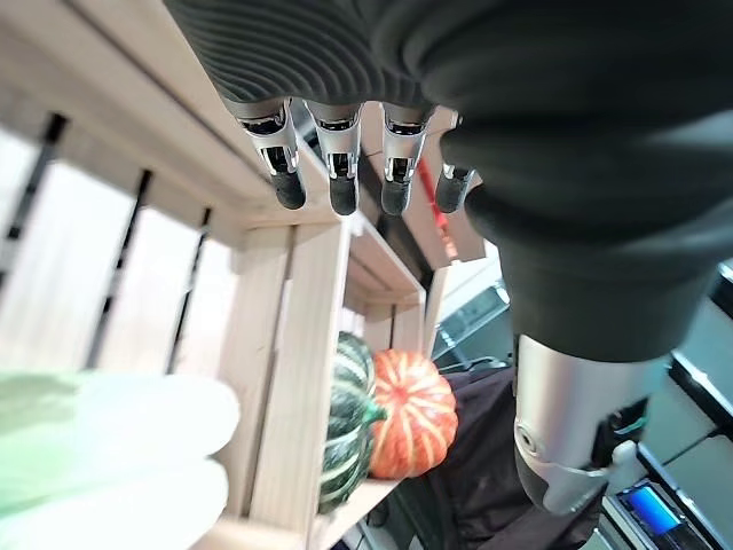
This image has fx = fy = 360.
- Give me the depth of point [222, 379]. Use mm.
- Point [222, 379] sits about 419 mm away.
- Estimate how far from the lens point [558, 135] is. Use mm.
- 52 mm.
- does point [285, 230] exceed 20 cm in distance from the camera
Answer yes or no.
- yes
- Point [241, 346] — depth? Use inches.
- Maybe 16.7 in.
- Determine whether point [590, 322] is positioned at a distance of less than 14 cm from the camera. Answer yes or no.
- yes
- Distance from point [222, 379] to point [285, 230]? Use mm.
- Around 193 mm, point to point.
